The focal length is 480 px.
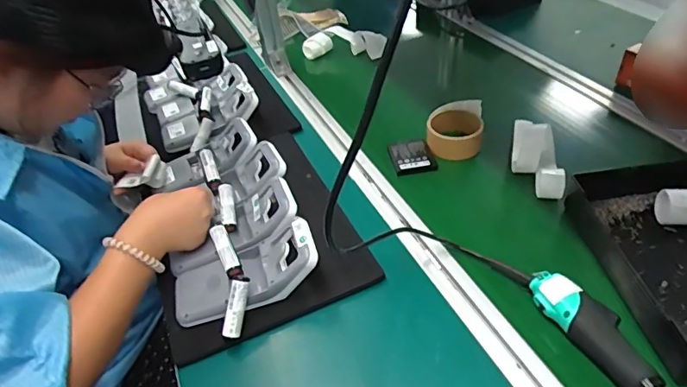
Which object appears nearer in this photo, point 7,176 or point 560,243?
point 7,176

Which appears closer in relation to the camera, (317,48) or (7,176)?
(7,176)

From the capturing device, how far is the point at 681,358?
44.9 centimetres

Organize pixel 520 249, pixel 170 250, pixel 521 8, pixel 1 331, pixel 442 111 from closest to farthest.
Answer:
pixel 1 331 → pixel 170 250 → pixel 520 249 → pixel 442 111 → pixel 521 8

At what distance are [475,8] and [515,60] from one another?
151 millimetres

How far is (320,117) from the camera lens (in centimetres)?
87.6

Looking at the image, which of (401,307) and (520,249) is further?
(520,249)

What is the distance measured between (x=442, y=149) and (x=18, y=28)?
549 millimetres

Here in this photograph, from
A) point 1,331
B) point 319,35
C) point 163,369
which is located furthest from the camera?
point 319,35

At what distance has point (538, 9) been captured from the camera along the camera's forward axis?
114.1 centimetres

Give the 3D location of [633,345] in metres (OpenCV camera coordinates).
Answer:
(0.280, 0.147, 0.466)

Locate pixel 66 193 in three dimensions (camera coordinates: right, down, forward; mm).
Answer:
(-341, 1, 595)

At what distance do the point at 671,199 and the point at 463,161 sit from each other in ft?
0.878

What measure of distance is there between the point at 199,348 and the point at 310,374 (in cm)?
12.5

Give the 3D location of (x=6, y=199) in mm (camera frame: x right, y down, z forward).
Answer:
(-340, 6, 487)

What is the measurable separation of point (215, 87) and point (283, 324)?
50.6 centimetres

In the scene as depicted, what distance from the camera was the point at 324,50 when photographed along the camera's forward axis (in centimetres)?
101.5

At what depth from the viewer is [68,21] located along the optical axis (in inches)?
17.65

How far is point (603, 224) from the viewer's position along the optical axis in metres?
0.604

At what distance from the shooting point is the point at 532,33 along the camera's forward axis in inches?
45.49

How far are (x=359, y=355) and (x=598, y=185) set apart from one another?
1.216 feet

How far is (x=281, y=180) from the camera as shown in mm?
625

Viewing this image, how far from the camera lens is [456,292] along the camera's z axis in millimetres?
565
